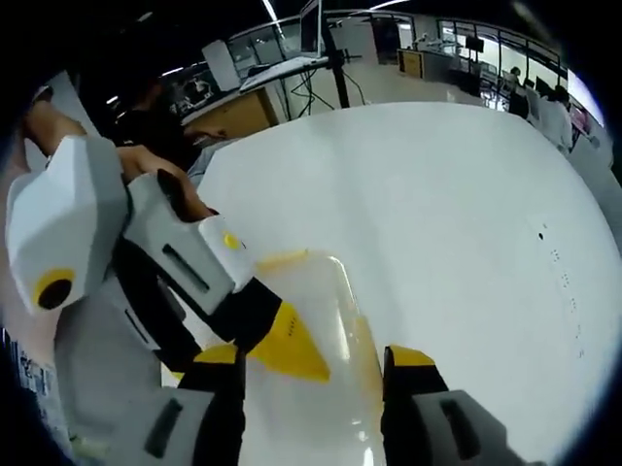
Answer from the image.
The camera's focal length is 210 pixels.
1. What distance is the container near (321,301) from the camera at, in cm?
20.4
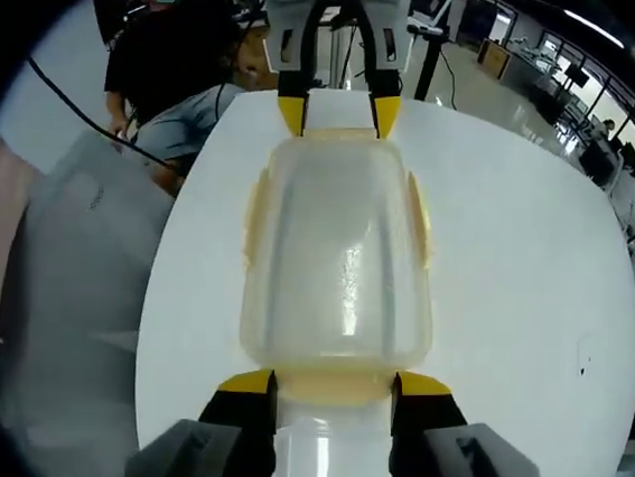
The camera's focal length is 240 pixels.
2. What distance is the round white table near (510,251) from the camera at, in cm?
21.9
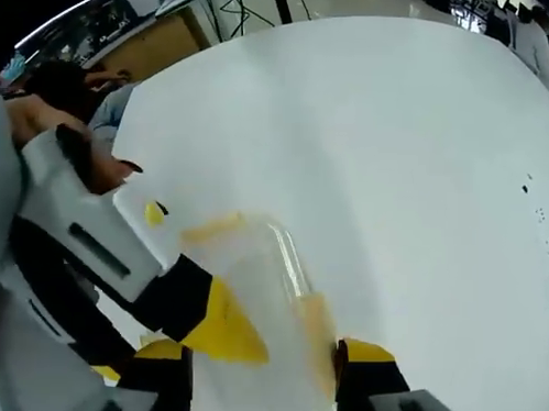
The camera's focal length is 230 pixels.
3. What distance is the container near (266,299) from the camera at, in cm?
18.5
